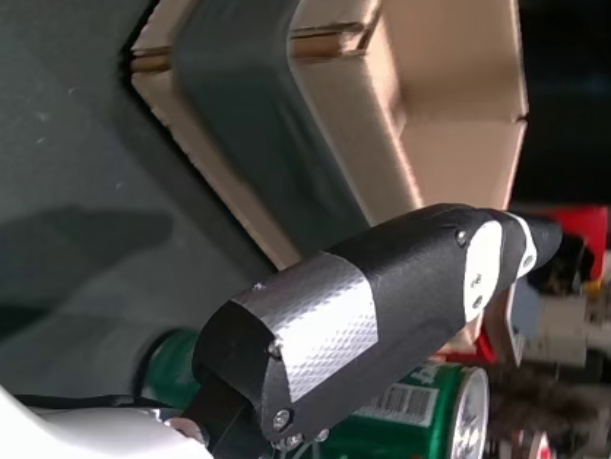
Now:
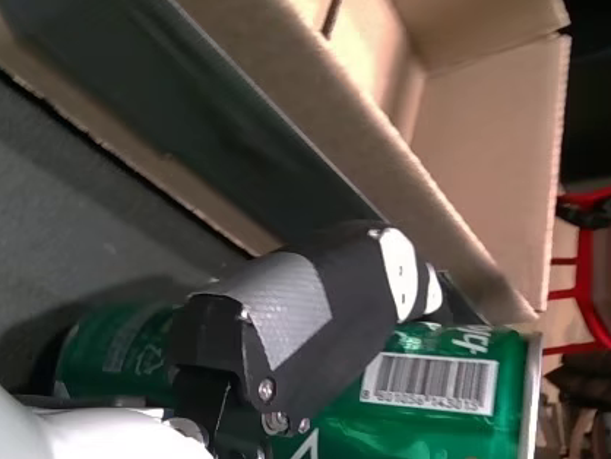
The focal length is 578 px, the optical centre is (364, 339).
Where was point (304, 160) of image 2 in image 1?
[352, 213]
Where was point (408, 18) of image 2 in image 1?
[404, 75]
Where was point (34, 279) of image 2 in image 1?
[133, 263]
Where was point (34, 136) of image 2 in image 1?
[149, 151]
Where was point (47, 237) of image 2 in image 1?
[145, 231]
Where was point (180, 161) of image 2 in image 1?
[253, 190]
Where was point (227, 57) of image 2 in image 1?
[332, 146]
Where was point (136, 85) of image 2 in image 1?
[252, 140]
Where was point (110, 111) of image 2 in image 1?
[217, 148]
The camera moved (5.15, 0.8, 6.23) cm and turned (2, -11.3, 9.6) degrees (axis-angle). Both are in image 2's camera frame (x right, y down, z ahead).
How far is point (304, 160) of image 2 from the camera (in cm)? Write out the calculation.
In image 1: (352, 213)
Lens distortion: small
With the camera's turn undone = (352, 213) rotated by (-2, 11.3, -9.6) degrees = (447, 227)
Disparity in x = 447 - 304 = 143 px
Pixels from centre = 447 - 364 = 83 px
Depth = (focal length * move right - pixels from centre * move ahead) / disparity = (578 * 5.15 - 83 * 6.23) / 143 = (2976.7 - 517.09) / 143 = 2459.61 / 143 = 17.2 cm
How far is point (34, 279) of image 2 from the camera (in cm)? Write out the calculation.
In image 1: (133, 263)
Lens distortion: small
With the camera's turn undone = (133, 263) rotated by (-2, 11.3, -9.6) degrees = (250, 315)
Disparity in x = 250 - 34 = 216 px
Pixels from centre = 250 - 364 = -114 px
Depth = (focal length * move right - pixels from centre * move ahead) / disparity = (578 * 5.15 - (-114) * 6.23) / 216 = (2976.7 - (-710.22)) / 216 = 3686.92 / 216 = 17.1 cm
